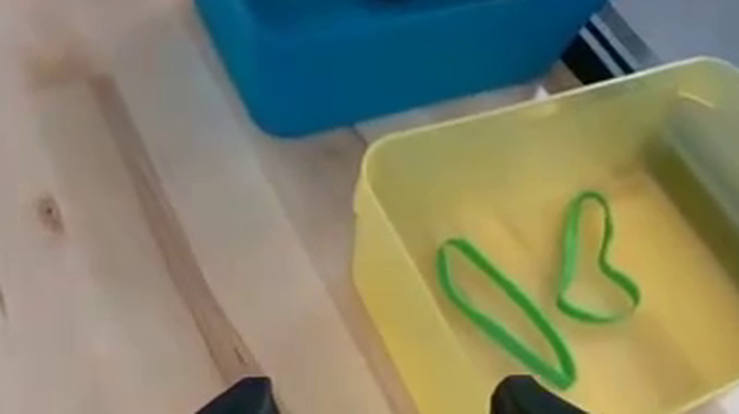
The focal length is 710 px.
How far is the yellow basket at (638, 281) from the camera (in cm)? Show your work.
True size ≈ 13.9 cm
Edges: (550, 98), (697, 404)
Size in the image = √((697 - 550)² + (404 - 98)²) = 339 px
Distance from the camera = focal length · true size / size in the image = 710 · 13.9 / 339 = 29.1 cm
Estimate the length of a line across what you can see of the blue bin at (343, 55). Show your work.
True size ≈ 18.0 cm
Edges: (203, 19), (587, 19)
Size in the image = 587 - 203 = 384 px
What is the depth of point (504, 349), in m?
0.290
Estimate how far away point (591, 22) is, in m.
0.372
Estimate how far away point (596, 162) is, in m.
0.326
